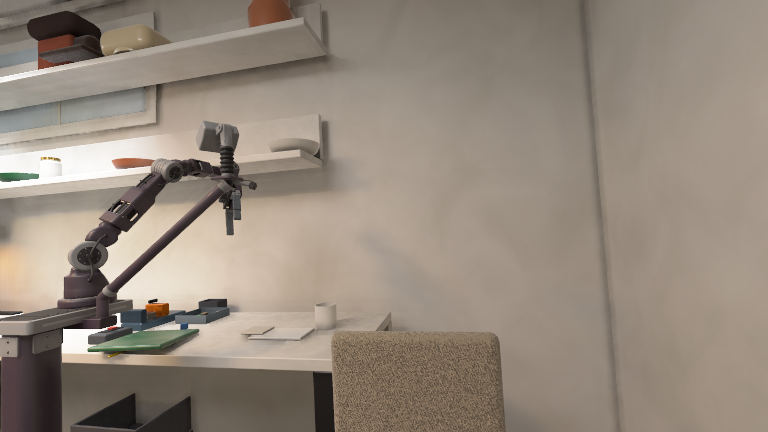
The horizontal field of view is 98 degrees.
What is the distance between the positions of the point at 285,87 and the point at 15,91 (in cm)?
170.3

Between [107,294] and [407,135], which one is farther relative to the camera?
[407,135]

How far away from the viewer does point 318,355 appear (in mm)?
1086

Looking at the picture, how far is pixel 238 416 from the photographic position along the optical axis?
5.577ft

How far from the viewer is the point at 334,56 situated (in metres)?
1.90

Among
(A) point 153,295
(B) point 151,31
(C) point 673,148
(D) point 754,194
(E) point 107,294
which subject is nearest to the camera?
(D) point 754,194

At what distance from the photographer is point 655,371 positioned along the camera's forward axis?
48.12 inches

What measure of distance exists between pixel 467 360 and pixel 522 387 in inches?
40.96

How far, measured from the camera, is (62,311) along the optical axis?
866mm

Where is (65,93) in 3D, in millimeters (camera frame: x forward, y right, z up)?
(2150, -2017, 776)

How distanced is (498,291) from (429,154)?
771 millimetres

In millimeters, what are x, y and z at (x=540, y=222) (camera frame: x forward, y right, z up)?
(1642, 757, -31)

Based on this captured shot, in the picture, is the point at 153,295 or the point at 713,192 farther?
the point at 153,295

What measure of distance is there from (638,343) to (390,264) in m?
1.09

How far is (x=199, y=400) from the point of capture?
68.89 inches

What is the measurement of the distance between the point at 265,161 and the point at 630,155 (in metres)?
1.54

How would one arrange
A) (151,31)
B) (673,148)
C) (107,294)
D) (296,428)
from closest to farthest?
(107,294) → (673,148) → (296,428) → (151,31)

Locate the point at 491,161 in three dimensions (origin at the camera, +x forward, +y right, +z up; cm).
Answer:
(170.1, 53.9, 27.3)

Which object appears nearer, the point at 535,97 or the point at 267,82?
the point at 535,97

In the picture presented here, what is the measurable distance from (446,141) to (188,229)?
5.276ft

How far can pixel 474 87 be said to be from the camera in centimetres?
173.2

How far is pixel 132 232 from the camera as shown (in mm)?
2144

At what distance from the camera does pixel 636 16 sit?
1.20 m
